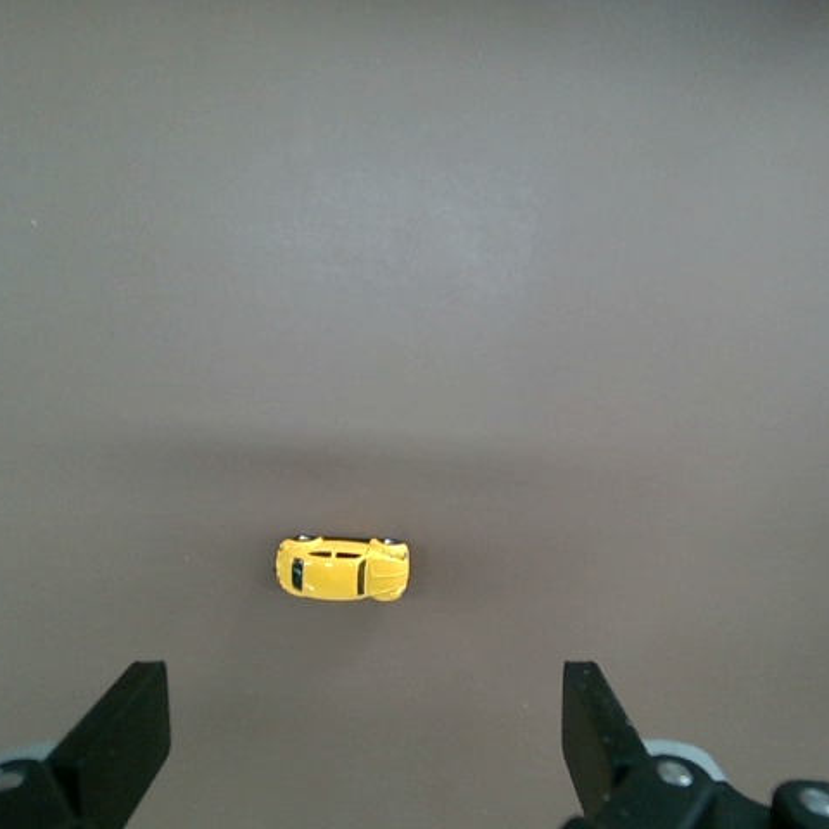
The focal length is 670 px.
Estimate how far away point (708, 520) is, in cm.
55.6
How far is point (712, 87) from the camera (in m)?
0.505
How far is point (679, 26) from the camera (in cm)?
49.8
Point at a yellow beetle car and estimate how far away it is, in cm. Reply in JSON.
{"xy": [318, 569], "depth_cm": 51.0}
